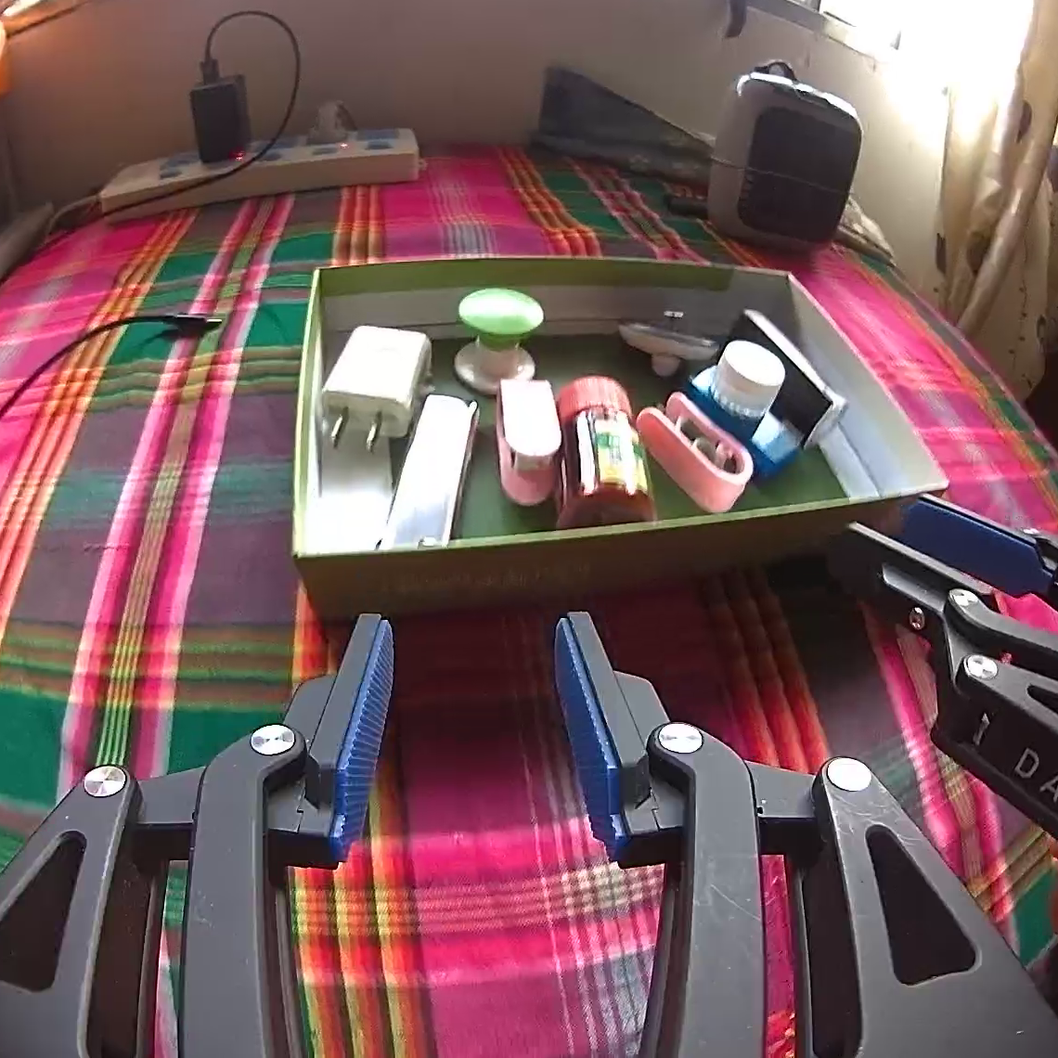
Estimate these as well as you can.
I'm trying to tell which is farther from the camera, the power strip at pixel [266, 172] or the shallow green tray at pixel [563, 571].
Farther: the power strip
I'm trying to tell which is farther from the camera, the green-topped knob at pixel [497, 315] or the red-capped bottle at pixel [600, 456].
Farther: the green-topped knob
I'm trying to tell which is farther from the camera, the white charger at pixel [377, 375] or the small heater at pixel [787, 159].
Farther: the small heater
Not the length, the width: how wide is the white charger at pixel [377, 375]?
The white charger at pixel [377, 375]: about 36 mm.
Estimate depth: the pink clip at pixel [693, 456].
About 192 mm.
